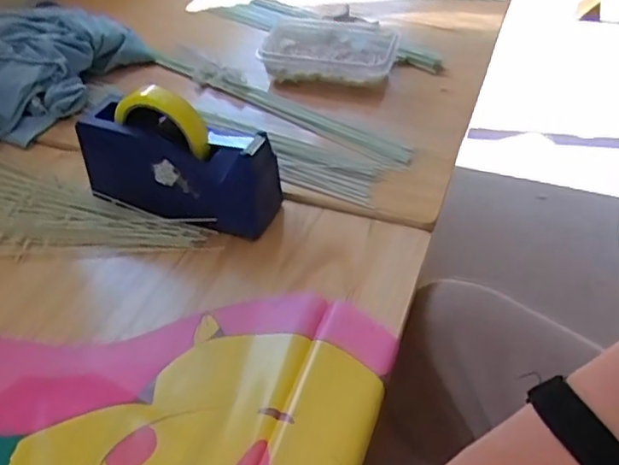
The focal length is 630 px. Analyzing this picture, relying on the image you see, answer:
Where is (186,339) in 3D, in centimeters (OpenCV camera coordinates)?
(-10.6, 9.2, 54.0)

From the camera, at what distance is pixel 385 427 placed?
0.676 metres

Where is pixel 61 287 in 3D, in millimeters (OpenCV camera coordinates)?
(-244, 54, 616)

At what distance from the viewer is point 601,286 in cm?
127.8

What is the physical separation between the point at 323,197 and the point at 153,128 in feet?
0.632

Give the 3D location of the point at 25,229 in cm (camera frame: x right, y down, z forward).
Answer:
(-29.4, -0.3, 64.7)

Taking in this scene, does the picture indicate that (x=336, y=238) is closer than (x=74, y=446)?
No

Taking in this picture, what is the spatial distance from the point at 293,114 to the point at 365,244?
233 mm

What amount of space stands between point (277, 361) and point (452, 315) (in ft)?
0.567

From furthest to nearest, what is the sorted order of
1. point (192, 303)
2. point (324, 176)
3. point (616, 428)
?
point (324, 176), point (192, 303), point (616, 428)

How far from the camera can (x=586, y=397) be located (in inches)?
11.66

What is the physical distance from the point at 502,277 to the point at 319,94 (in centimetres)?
70.9

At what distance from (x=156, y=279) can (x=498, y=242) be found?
940 millimetres

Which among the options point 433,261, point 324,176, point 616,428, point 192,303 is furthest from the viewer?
point 433,261

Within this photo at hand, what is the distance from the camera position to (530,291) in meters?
1.314

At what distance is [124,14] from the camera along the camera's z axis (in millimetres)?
1079

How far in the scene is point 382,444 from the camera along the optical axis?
27.59 inches

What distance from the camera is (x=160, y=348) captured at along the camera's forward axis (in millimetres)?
541

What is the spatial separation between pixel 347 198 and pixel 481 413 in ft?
0.850

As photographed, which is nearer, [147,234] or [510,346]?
[510,346]

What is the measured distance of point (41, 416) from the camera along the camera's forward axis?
0.508m

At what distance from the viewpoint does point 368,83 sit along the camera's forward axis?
2.665 ft

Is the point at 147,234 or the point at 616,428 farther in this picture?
the point at 147,234
